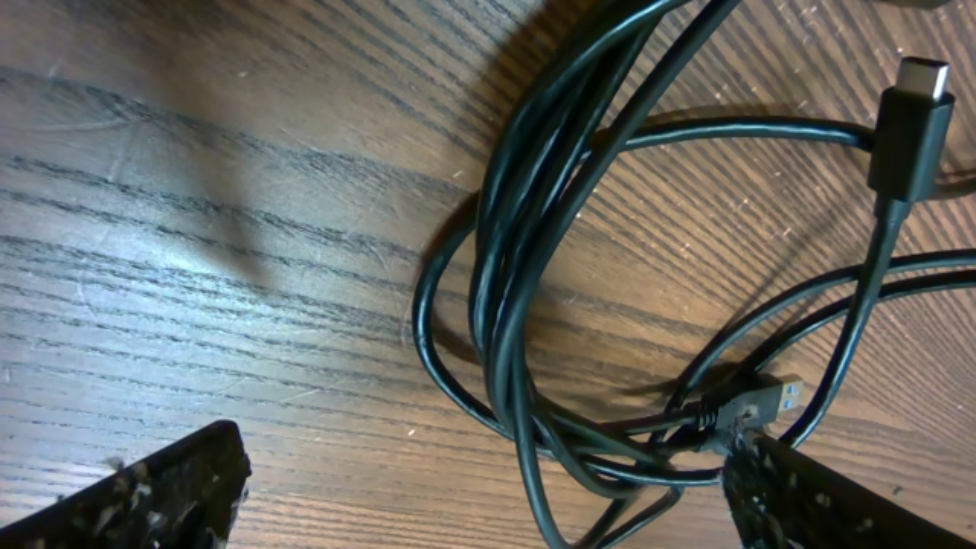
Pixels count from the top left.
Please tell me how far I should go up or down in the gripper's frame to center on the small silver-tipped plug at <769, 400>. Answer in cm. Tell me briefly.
You'd move 4.8 cm down.
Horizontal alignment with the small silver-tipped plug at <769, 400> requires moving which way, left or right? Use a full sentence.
In this image, the small silver-tipped plug at <769, 400> sits on the gripper's right.
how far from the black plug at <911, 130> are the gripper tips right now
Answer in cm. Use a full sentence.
The separation between the fingertips and the black plug at <911, 130> measures 11.3 cm.
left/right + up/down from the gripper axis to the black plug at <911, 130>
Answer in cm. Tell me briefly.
Move 9.2 cm right and 5.4 cm up.
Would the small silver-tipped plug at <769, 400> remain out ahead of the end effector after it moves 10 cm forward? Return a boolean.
false
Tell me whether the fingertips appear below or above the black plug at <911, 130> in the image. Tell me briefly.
The fingertips appear below the black plug at <911, 130> in the image.
